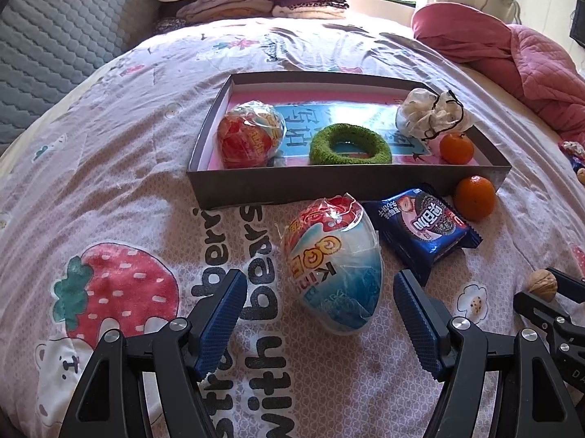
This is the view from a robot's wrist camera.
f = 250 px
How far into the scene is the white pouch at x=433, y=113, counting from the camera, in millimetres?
224 mm
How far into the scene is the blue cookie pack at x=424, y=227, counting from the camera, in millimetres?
152 mm
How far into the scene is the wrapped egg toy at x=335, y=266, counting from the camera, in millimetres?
102 mm
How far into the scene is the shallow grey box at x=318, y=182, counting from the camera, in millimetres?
179 mm
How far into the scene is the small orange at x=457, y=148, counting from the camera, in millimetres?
226 mm
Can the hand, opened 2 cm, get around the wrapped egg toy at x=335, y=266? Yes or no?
No
